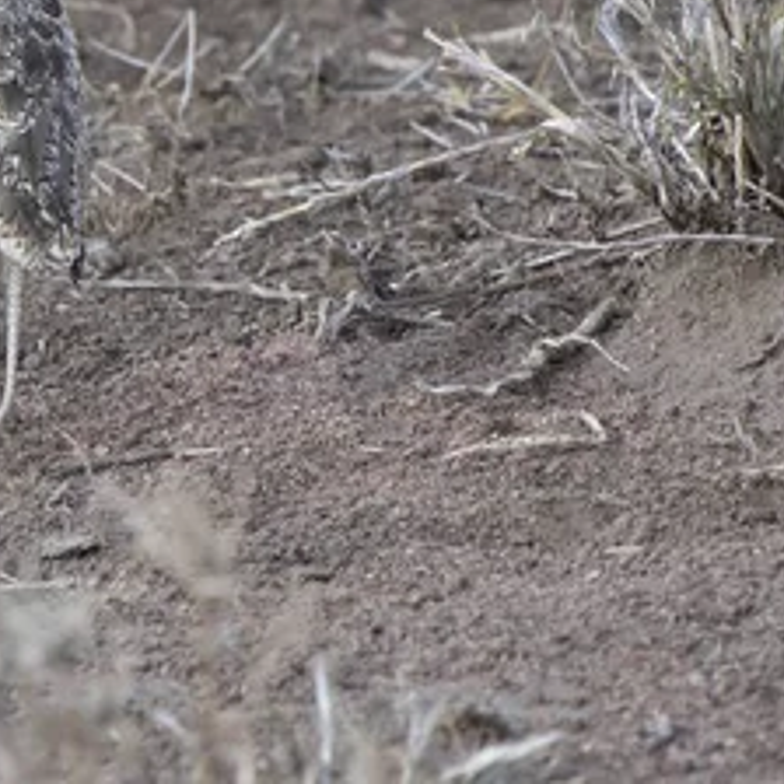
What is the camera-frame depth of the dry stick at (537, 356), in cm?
1096.9
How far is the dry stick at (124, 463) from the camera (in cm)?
1071.9
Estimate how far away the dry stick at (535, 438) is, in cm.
1043.7
